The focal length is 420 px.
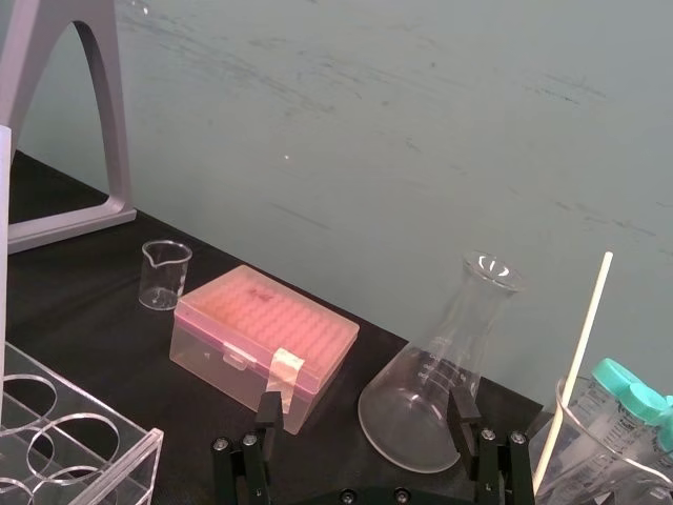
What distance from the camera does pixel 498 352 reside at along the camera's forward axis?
0.68 metres

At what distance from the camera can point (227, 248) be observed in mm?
790

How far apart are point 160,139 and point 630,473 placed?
31.40 inches

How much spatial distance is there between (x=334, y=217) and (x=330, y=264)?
0.283 ft

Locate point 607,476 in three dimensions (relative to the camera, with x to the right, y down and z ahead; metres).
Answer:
(0.147, 0.120, 0.227)

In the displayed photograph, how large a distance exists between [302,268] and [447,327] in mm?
490

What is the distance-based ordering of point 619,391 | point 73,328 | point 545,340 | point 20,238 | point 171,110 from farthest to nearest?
point 171,110
point 545,340
point 20,238
point 73,328
point 619,391

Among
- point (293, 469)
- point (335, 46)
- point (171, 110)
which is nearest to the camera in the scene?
point (293, 469)

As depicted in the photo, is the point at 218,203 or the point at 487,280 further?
the point at 218,203

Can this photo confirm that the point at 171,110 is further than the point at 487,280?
Yes

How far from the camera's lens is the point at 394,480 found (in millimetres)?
279

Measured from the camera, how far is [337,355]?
293mm

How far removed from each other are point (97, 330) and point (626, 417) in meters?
0.36

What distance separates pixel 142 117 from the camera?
2.468ft

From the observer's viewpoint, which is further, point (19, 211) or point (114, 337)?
point (19, 211)

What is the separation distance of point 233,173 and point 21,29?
43.9cm

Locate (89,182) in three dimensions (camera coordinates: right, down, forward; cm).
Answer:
(-50.5, -15.5, 82.8)

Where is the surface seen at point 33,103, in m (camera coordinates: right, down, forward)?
(-0.604, -0.306, 0.805)

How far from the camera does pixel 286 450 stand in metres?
0.27

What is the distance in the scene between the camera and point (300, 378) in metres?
0.26

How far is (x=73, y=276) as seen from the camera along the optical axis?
353mm

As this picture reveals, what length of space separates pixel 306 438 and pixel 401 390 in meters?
0.07

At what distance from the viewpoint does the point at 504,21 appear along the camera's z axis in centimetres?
53.5
